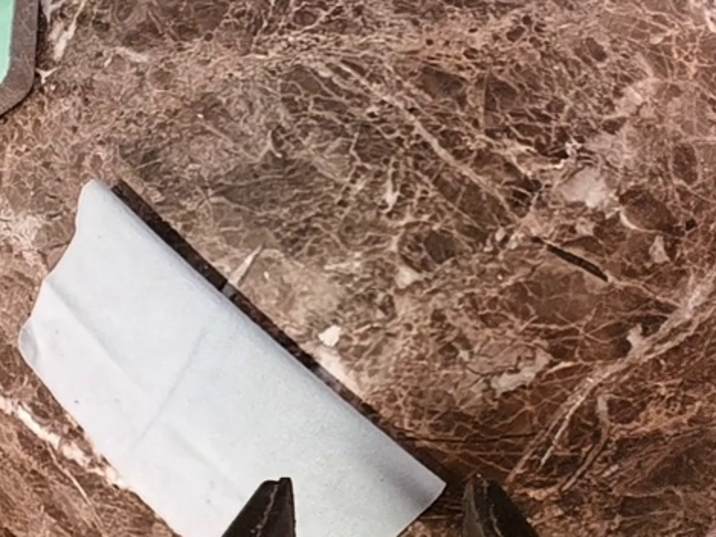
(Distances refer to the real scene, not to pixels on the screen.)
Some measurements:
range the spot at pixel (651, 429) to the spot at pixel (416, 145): 9.6 cm
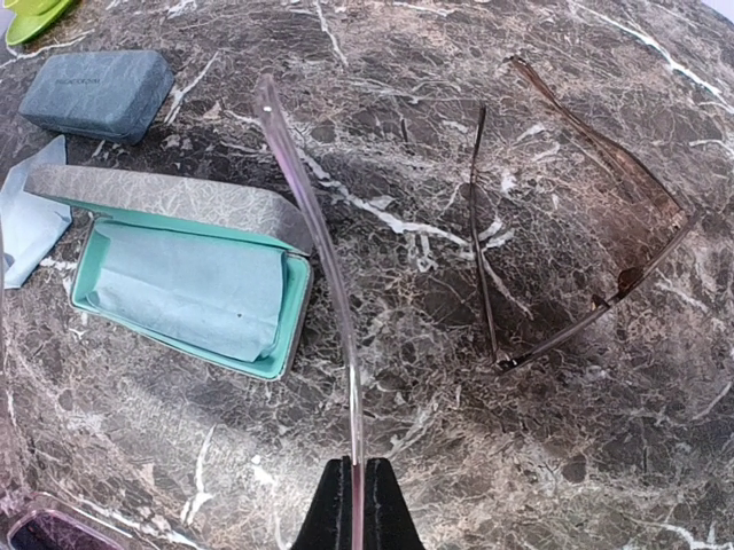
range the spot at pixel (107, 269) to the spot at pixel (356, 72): 21.2 cm
